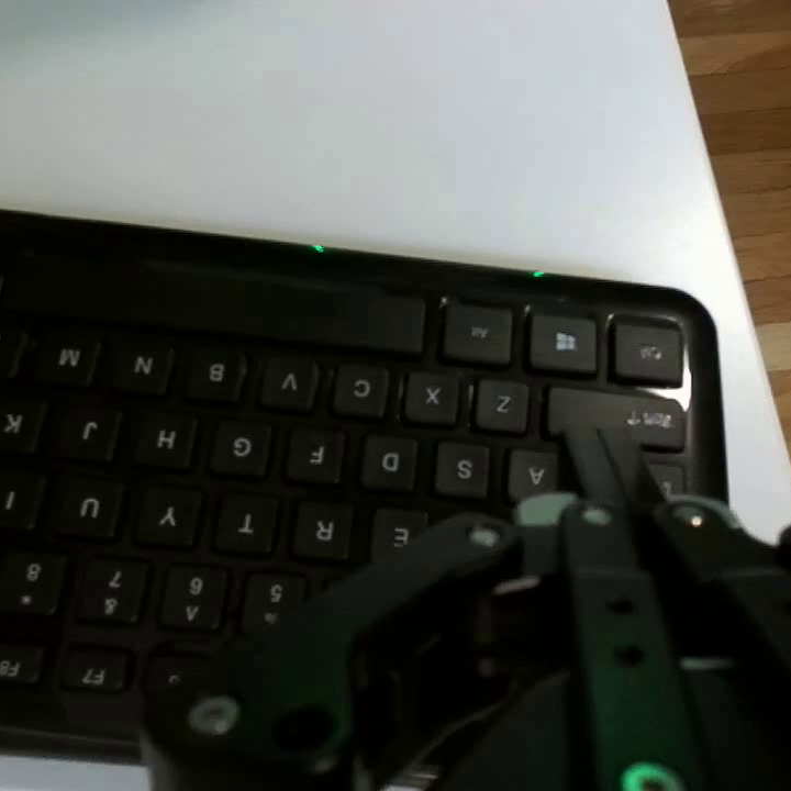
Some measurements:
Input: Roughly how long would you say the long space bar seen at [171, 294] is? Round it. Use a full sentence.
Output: The estimate for the length of the long space bar seen at [171, 294] is 11cm.
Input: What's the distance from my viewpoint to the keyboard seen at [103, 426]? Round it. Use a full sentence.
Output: The keyboard seen at [103, 426] is at a depth of 20cm.
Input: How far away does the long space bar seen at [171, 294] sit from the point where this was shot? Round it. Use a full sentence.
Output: The camera is separated from the long space bar seen at [171, 294] by 22cm.
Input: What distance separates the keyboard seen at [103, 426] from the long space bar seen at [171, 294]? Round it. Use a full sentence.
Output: The distance separating the keyboard seen at [103, 426] and the long space bar seen at [171, 294] is roughly 4cm.
